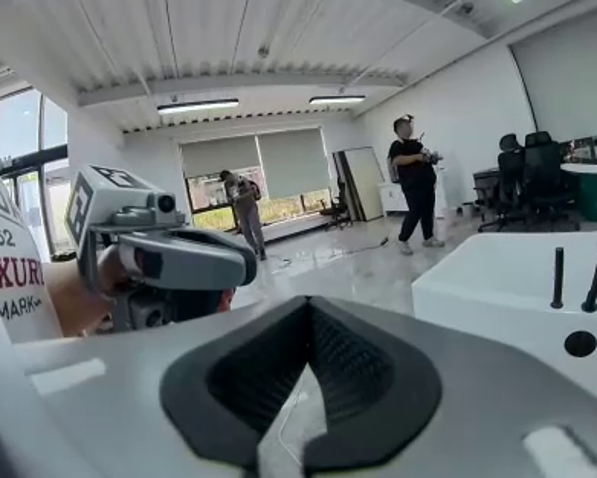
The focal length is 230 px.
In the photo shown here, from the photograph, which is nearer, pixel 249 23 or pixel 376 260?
pixel 249 23

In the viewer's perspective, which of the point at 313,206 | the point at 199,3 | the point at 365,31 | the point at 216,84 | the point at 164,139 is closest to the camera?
the point at 199,3

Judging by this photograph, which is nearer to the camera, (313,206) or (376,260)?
(376,260)

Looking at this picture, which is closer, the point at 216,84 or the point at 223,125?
the point at 216,84

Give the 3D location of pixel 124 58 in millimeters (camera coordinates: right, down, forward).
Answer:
(-1915, -1764, 1626)

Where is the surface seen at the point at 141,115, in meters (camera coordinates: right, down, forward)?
(-2.731, -1.942, 3.112)

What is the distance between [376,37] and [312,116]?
104.51 inches

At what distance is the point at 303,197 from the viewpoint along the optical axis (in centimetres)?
509.0

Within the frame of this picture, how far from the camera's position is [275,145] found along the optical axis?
4681 mm

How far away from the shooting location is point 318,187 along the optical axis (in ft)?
16.84

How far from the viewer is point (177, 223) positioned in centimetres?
21.5

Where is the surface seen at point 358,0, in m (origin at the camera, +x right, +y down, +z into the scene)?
(0.569, -2.298, 1.442)

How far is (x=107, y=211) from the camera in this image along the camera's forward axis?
161 mm

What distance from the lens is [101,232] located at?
6.04 inches

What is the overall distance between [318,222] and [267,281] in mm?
2570

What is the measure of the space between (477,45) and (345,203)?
13.030 feet

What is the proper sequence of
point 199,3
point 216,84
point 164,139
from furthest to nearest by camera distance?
point 164,139, point 216,84, point 199,3

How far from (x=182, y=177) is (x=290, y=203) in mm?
2354

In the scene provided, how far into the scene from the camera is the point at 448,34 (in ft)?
6.58

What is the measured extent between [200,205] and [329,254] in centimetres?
289.2

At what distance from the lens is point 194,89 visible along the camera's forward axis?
2.44 meters

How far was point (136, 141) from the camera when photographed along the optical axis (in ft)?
12.43

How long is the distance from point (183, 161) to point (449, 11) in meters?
5.12
